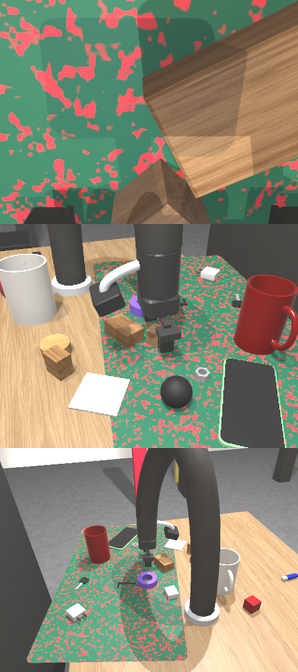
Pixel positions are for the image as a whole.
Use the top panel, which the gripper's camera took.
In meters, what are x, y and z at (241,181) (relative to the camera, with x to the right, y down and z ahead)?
(0.041, 0.031, 0.112)

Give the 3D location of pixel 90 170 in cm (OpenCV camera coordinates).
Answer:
(-2.5, 2.5, 10.7)

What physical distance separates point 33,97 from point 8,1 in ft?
0.112

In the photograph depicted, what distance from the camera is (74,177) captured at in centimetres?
10.8

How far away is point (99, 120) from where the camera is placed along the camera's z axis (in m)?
0.099

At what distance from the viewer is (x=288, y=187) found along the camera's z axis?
0.115 metres

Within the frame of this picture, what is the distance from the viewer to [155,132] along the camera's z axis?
102 millimetres

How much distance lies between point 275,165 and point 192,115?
0.102 ft

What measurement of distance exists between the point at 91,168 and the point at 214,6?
3.11 inches

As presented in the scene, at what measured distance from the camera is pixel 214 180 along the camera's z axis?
0.078m

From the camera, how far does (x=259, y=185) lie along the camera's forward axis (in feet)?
0.372

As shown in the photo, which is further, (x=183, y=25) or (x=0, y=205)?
(x=0, y=205)

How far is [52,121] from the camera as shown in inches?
3.86

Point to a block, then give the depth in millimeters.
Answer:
(242, 99), 69 millimeters

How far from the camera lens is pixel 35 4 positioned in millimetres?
83

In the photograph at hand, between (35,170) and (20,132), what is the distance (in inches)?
0.73

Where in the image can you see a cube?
[159, 209]
